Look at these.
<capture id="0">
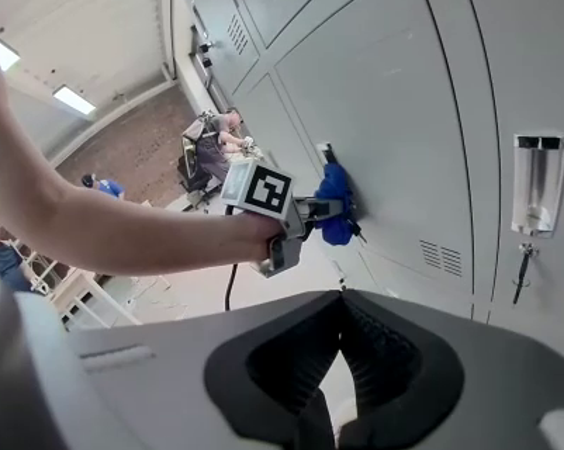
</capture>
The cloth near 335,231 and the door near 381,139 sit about 20.1 cm from each other.
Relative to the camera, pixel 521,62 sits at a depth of 5.2 cm.
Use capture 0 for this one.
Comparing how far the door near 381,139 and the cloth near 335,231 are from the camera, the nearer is the door.
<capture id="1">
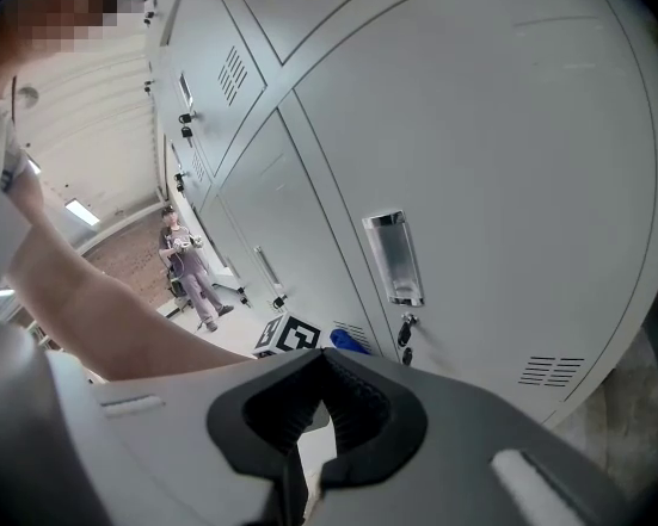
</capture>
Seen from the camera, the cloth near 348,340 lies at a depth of 31.1 cm.
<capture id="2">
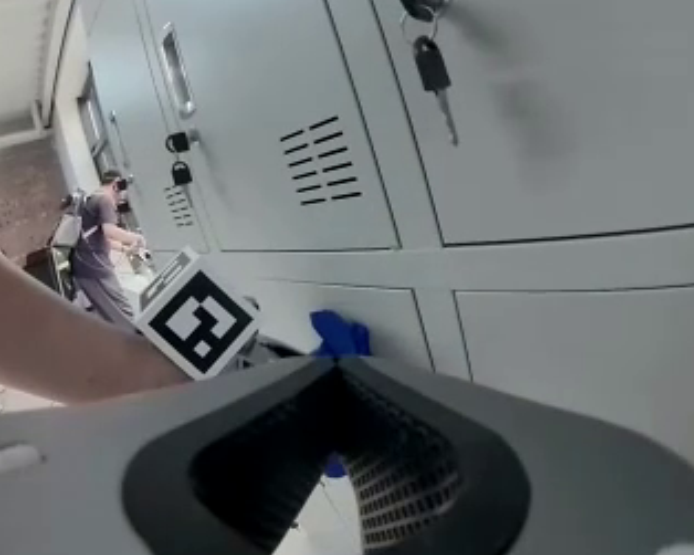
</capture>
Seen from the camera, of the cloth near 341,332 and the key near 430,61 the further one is the cloth.
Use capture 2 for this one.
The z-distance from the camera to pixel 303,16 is 17.9 cm.
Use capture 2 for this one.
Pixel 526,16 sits 11.3 cm from the camera.
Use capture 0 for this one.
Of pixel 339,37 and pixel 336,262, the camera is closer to pixel 339,37.
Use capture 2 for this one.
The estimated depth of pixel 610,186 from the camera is 13.2 cm.
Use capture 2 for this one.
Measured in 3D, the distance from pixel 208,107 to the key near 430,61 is 25.4 cm.
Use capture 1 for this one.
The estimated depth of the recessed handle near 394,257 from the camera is 17.7 cm.
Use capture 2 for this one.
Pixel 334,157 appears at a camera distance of 22.5 cm.
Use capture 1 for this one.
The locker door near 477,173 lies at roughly 9.7 cm from the camera.
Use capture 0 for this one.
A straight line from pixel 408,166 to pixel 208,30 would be 56.9 cm long.
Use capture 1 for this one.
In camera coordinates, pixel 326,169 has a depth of 17.0 cm.
